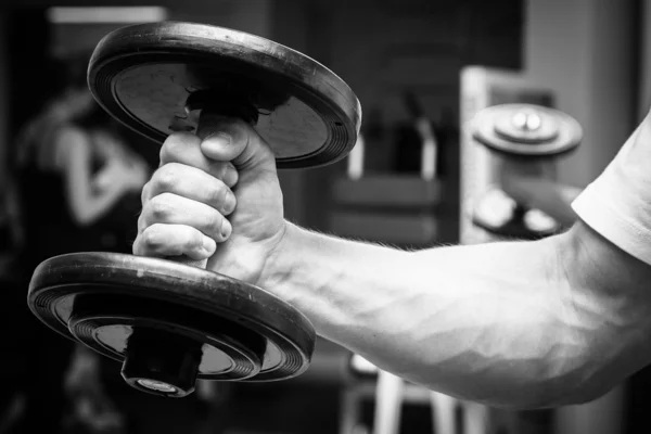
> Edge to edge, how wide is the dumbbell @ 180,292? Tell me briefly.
roughly 18.1 cm
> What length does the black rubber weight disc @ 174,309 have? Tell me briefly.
I'd put the black rubber weight disc @ 174,309 at 18.7 cm.
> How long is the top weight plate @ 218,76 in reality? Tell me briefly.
About 18.6 cm, I think.
